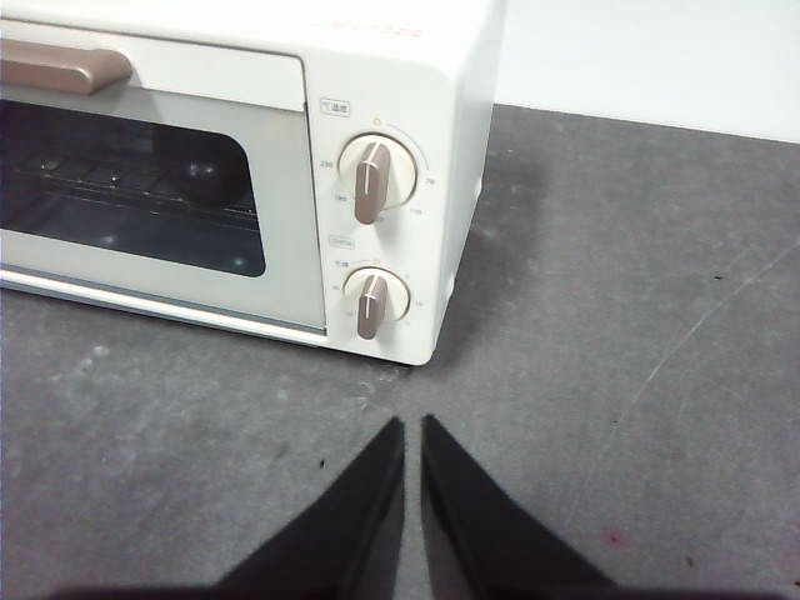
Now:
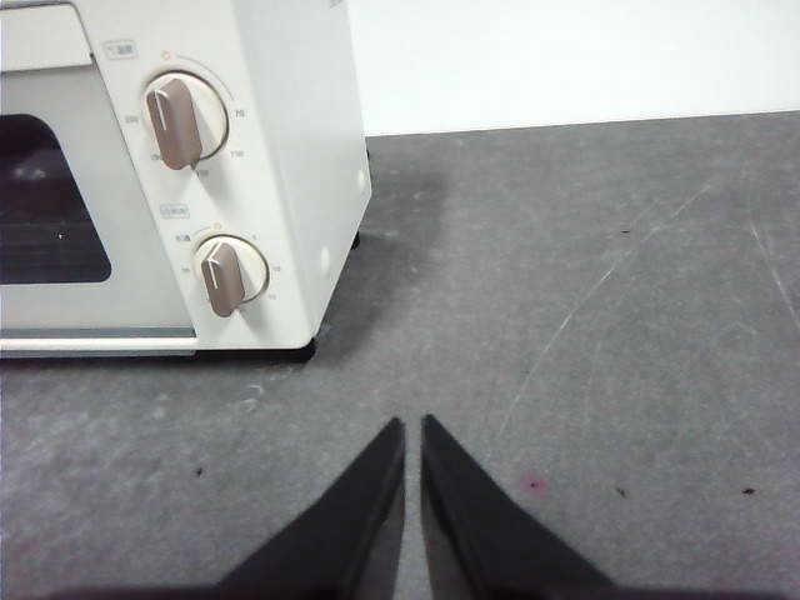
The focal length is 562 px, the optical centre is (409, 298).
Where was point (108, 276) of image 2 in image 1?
[260, 274]
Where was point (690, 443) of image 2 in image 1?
[754, 525]
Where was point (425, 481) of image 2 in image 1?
on the gripper
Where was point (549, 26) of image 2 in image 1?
[681, 25]
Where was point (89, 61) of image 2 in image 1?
[301, 109]
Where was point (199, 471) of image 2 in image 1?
[321, 463]
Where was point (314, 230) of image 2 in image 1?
[450, 262]
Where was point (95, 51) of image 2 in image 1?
[310, 102]
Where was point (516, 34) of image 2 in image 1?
[645, 26]
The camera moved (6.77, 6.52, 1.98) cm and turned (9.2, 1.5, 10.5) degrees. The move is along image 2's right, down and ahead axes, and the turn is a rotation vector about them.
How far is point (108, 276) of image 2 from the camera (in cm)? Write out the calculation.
In image 1: (260, 274)
Lens distortion: small
Corrected for the turn = (260, 274) rotated by (-9.2, -1.5, -10.5) degrees = (249, 394)
Parallax in x = 249 - 108 = 141 px
Pixels from centre = 249 - 409 = -160 px
Depth = (focal length * move right - pixels from centre * move ahead) / parallax = (562 * 6.77 - (-160) * 1.98) / 141 = (3804.74 - (-316.8)) / 141 = 4121.54 / 141 = 29.2 cm
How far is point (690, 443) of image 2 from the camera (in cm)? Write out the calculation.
In image 1: (754, 525)
Lens distortion: small
Corrected for the turn = (754, 525) rotated by (-9.2, -1.5, -10.5) degrees = (804, 561)
Parallax in y = 561 - 443 = 118 px
Pixels from centre = 561 - 298 = 263 px
Depth = (focal length * move down - pixels from centre * move ahead) / parallax = (562 * 6.52 - 263 * 1.98) / 118 = (3664.24 - 520.74) / 118 = 3143.5 / 118 = 26.6 cm
